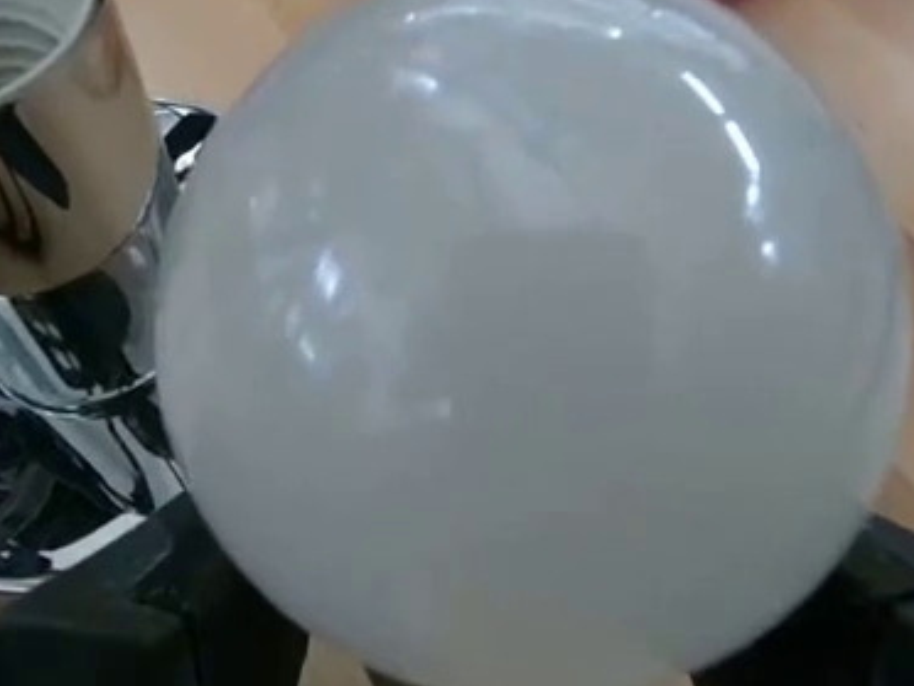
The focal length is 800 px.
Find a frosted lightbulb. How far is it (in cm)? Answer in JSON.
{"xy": [534, 325], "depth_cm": 5.3}
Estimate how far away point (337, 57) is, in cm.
6.2
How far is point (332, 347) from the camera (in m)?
0.056
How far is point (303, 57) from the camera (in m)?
0.064
